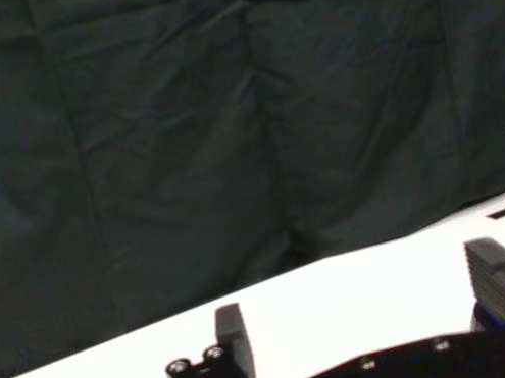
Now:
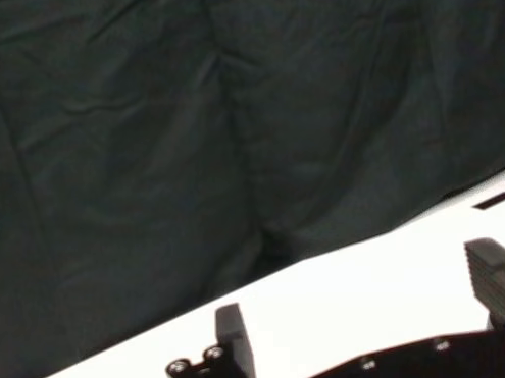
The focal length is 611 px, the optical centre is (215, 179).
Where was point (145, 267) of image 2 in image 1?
[183, 256]
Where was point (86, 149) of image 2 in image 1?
[136, 152]
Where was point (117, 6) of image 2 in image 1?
[168, 31]
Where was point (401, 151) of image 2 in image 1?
[420, 162]
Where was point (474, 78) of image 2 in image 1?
[493, 98]
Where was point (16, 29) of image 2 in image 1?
[83, 50]
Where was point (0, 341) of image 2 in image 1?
[59, 312]
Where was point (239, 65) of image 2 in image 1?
[273, 82]
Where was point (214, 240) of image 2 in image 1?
[245, 236]
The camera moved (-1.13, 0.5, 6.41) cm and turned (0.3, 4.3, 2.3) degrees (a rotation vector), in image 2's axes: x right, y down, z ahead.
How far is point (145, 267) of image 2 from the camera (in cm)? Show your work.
In image 1: (183, 256)
Lens distortion: small
With the camera's turn undone = (183, 256) rotated by (-0.3, -4.3, -2.3) degrees = (140, 262)
Parallax in x = 140 - 145 = -5 px, too small to triangulate
Estimated depth ≈ 47.4 cm
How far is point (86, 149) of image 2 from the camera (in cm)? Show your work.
In image 1: (136, 152)
Lens distortion: small
With the camera's turn undone = (136, 152) rotated by (-0.3, -4.3, -2.3) degrees = (88, 159)
Parallax in y = 159 - 149 = 10 px
Pixels from centre = 159 - 179 = -20 px
Depth = (focal length × move down - pixels from centre × move ahead) / parallax = (611 × 0.5 - (-20) × 6.41) / 10 = (305.5 - (-128.2)) / 10 = 433.7 / 10 = 43.4 cm
